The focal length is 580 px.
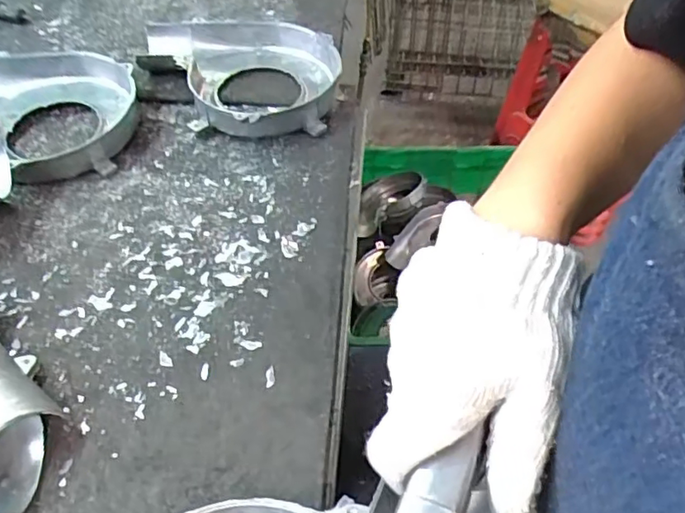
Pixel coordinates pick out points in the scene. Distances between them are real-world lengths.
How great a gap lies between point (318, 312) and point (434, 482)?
0.530ft

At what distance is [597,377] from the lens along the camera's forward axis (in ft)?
0.674

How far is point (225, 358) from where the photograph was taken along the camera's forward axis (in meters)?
0.364

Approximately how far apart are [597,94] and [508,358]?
0.491 ft

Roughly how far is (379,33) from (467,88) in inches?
11.37

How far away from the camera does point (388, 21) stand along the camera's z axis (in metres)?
1.424

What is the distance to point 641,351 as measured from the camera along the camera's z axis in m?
0.187

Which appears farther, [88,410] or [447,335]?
[88,410]

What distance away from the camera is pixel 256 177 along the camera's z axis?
1.579 ft

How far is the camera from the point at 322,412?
33.8 centimetres

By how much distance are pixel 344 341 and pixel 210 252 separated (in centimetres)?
12.4

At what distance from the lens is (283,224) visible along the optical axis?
0.446 meters

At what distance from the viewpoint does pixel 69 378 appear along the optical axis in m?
0.353

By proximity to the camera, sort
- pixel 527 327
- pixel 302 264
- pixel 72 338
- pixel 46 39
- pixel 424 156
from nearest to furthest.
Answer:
pixel 527 327 → pixel 72 338 → pixel 302 264 → pixel 46 39 → pixel 424 156

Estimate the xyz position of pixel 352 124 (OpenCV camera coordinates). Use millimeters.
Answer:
(9, -121, 529)

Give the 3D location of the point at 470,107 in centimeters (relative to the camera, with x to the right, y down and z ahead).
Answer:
(35.8, -41.5, 161.2)

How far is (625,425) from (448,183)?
3.564ft

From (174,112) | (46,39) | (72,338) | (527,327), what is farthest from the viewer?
(46,39)

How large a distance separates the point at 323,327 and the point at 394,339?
0.104 meters

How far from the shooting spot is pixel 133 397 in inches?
13.62

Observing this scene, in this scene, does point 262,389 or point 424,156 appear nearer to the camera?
point 262,389

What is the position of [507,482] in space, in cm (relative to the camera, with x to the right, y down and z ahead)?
(7.1, 9.7, 24.9)

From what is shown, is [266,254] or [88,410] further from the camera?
[266,254]
